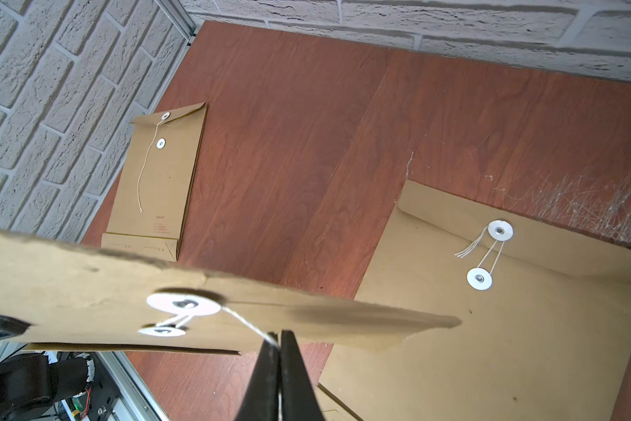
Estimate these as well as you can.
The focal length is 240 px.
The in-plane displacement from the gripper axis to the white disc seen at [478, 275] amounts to 9.3 in to the right and 4.3 in down.
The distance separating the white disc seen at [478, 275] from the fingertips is 12.2 in.
